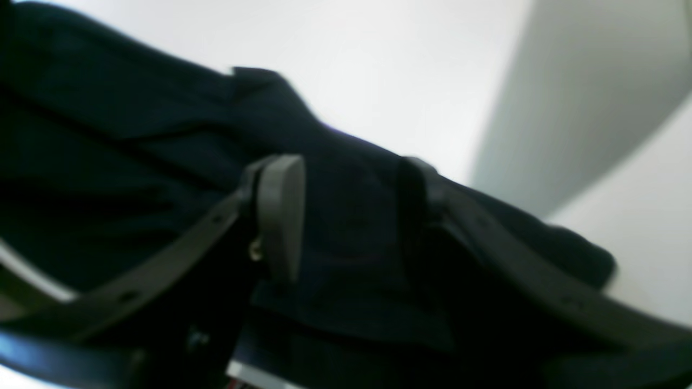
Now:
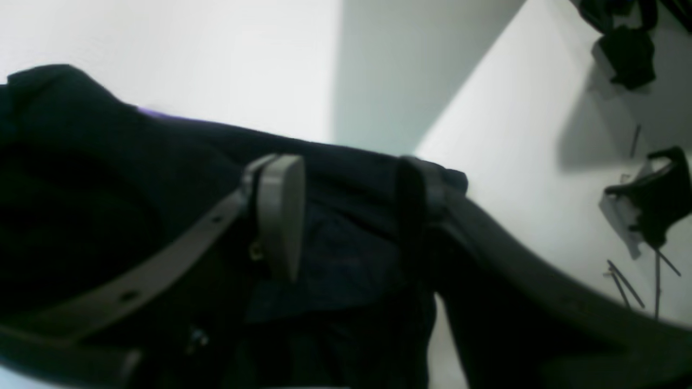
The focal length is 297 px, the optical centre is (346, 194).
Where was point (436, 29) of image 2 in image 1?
[607, 97]
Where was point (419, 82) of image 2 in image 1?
[576, 147]
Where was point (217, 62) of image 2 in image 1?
[384, 90]
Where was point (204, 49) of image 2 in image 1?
[376, 76]
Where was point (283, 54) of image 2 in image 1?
[444, 93]
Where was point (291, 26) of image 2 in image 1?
[458, 69]
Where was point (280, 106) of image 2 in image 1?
[430, 140]
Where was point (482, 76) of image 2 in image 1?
[651, 155]
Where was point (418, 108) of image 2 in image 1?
[569, 173]
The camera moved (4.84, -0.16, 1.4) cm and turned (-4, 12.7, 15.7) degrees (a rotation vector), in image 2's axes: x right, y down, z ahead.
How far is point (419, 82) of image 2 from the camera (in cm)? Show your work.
Same point in image 1: (576, 147)
Lens distortion: small
Without the rotation = (576, 147) rotated by (4, -12.7, -15.7) degrees = (468, 87)
Shift in x = 468 - 419 = 49 px
Pixels from centre = 468 - 346 = 122 px
Depth = (focal length · move right - pixels from centre · move ahead) / shift = (297 · 4.84 - 122 · 1.4) / 49 = (1437.48 - 170.8) / 49 = 1266.68 / 49 = 25.9 cm
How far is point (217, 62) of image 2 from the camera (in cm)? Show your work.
Same point in image 1: (384, 90)
Lens distortion: small
Without the rotation = (384, 90) rotated by (4, -12.7, -15.7) degrees = (285, 68)
Shift in x = 285 - 217 = 68 px
Pixels from centre = 285 - 346 = -61 px
Depth = (focal length · move right - pixels from centre · move ahead) / shift = (297 · 4.84 - (-61) · 1.4) / 68 = (1437.48 - (-85.4)) / 68 = 1522.88 / 68 = 22.4 cm
